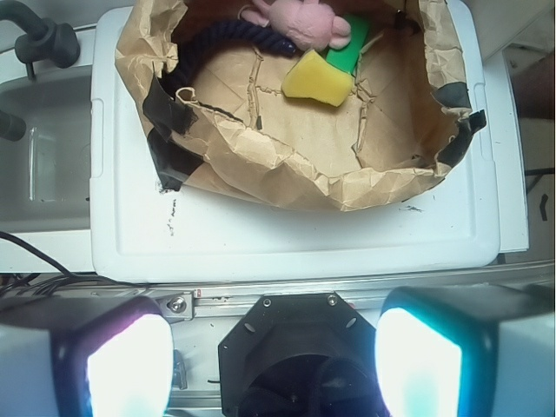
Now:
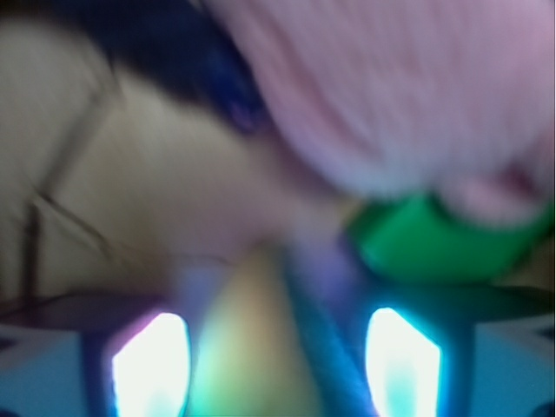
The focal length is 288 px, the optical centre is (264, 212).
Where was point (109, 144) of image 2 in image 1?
[253, 68]
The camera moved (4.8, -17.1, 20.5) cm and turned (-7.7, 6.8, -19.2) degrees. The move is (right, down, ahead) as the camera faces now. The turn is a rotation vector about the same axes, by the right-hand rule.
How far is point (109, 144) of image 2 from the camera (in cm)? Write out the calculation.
Match in image 1: (253, 68)
Lens distortion: small
Without the rotation = (253, 68) rotated by (7.7, -6.8, 19.2) degrees = (276, 15)
Disparity in x = 276 − 109 = 167 px
Pixels from centre = 276 − 264 = 12 px
Depth = (focal length × move right − pixels from centre × move ahead) / disparity = (288 × 4.8 − 12 × 20.5) / 167 = (1382.4 − 246) / 167 = 1136.4 / 167 = 6.8 cm
